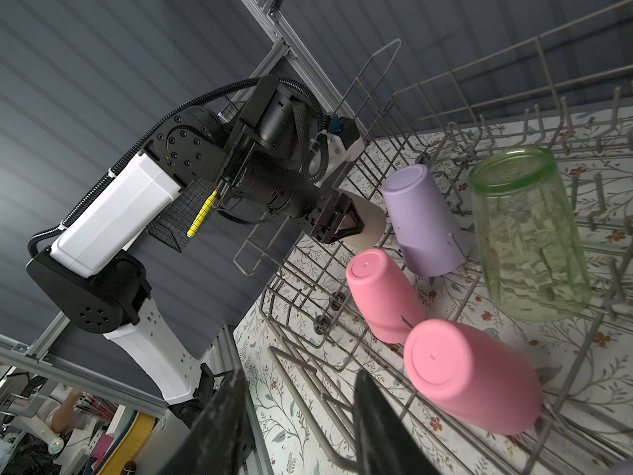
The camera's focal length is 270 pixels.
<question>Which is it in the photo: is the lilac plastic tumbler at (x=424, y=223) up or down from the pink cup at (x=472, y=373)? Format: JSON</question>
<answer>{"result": "up"}</answer>
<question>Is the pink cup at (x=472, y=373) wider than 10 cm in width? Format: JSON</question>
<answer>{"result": false}</answer>
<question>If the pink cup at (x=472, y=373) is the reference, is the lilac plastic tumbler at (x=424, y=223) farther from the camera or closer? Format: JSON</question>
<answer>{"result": "farther"}</answer>
